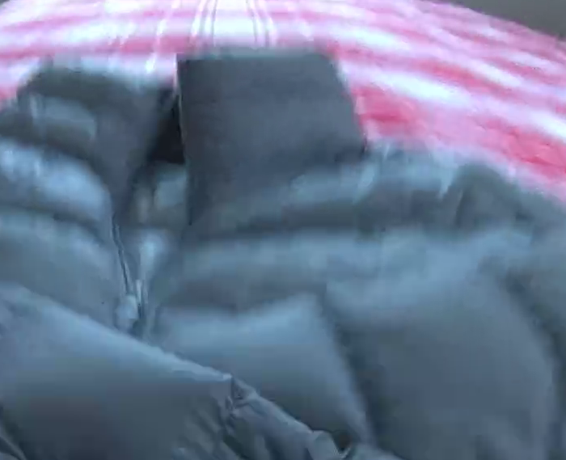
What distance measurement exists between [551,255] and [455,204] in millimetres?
55

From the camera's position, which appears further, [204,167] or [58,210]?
[204,167]

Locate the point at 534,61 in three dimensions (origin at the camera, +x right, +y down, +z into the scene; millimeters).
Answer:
(420, -294, 708)

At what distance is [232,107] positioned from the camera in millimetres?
230

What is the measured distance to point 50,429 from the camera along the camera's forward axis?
10.7cm

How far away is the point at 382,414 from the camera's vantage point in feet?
0.404

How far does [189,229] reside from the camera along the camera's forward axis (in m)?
0.203

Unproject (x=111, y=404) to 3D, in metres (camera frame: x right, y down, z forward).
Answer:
(-0.042, 0.043, 0.113)

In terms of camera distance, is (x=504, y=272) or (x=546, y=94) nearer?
(x=504, y=272)

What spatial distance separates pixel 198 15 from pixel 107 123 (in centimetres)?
42.8

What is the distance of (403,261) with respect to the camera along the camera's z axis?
0.543 ft

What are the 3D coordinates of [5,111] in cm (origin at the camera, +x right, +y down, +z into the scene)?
(-14.9, -7.5, 24.4)

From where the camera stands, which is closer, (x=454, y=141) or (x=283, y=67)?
(x=283, y=67)

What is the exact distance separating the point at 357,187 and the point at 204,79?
8.9cm

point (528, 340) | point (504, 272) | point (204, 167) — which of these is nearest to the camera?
point (528, 340)

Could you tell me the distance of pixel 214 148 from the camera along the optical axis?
224mm

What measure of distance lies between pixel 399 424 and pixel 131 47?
44.9cm

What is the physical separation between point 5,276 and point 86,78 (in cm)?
14.4

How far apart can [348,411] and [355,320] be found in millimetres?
27

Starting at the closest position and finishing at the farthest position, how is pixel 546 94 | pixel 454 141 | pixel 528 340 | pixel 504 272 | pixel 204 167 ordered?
pixel 528 340 < pixel 504 272 < pixel 204 167 < pixel 454 141 < pixel 546 94

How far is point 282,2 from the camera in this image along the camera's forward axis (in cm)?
71.3

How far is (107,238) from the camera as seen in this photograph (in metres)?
0.183

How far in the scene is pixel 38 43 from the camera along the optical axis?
489 mm
